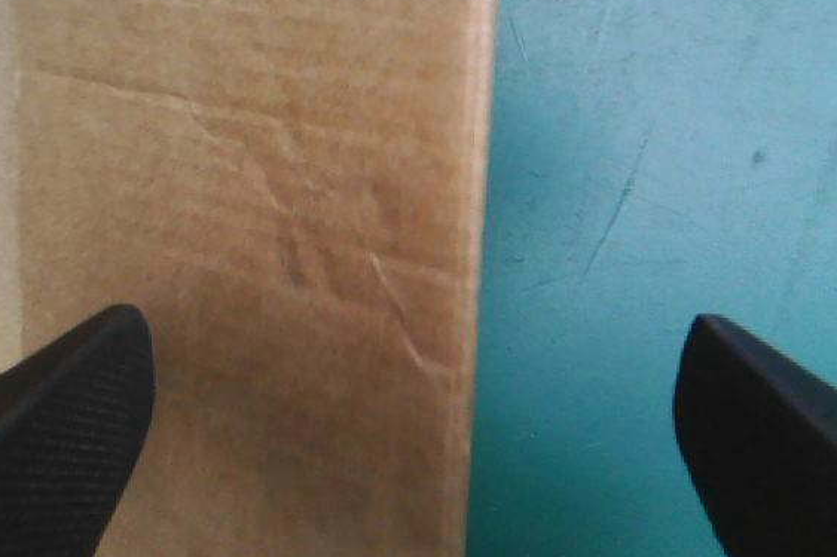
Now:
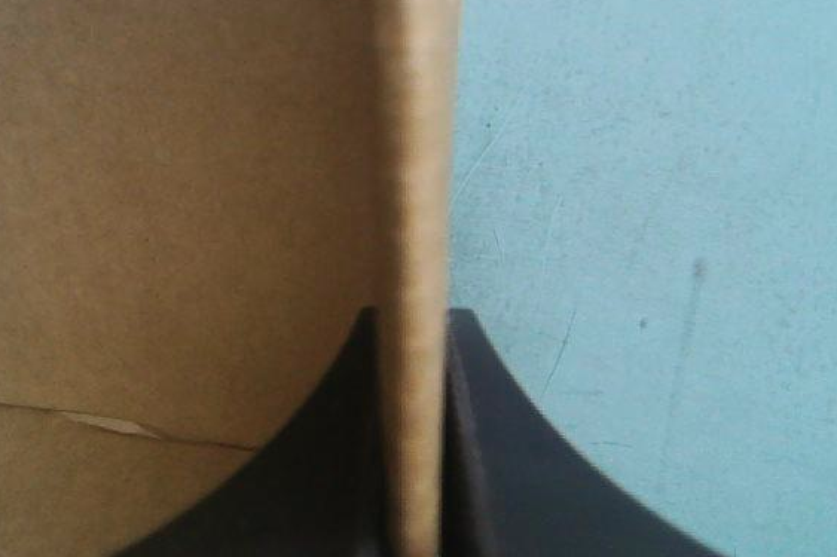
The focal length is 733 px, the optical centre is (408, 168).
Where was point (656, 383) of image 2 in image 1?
[769, 244]
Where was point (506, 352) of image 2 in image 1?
[531, 213]
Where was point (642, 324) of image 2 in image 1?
[757, 157]
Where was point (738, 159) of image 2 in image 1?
out of view
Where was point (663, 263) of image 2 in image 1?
[805, 55]
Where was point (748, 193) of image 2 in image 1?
out of view
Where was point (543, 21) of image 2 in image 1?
out of view
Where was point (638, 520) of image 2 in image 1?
on the gripper
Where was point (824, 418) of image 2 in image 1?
out of view
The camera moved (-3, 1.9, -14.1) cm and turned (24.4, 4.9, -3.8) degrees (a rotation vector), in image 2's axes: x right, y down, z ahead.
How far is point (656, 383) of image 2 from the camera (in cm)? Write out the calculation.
Match in image 1: (769, 244)
Lens distortion: small
Without the rotation = (769, 244) rotated by (-24.4, -4.9, 3.8) degrees = (725, 612)
Shift in y = 612 - 383 = 229 px
Pixels from centre = 612 - 168 = 444 px
Depth = (focal length × move down - pixels from centre × move ahead) / shift = (733 × 1.9 - 444 × (-14.1)) / 229 = (1392.7 - (-6260.4)) / 229 = 7653.1 / 229 = 33.4 cm
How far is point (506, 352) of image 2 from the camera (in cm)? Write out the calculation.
Match in image 1: (531, 213)
Lens distortion: small
Without the rotation = (531, 213) rotated by (-24.4, -4.9, 3.8) degrees = (463, 561)
Shift in y = 561 - 352 = 209 px
Pixels from centre = 561 - 168 = 393 px
Depth = (focal length × move down - pixels from centre × move ahead) / shift = (733 × 1.9 - 393 × (-14.1)) / 209 = (1392.7 - (-5541.3)) / 209 = 6934 / 209 = 33.2 cm
